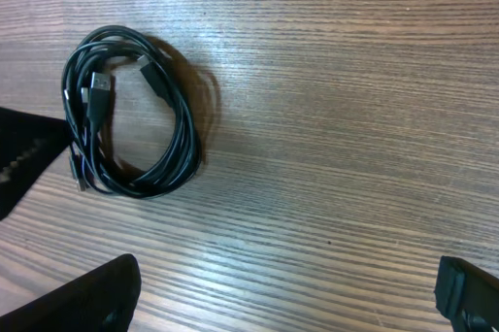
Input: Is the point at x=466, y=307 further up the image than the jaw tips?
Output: No.
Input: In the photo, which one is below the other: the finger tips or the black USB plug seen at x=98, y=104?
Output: The finger tips appear below the black USB plug seen at x=98, y=104 in the photo.
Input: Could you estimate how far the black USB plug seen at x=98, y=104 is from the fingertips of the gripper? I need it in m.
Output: 0.243m, roughly.
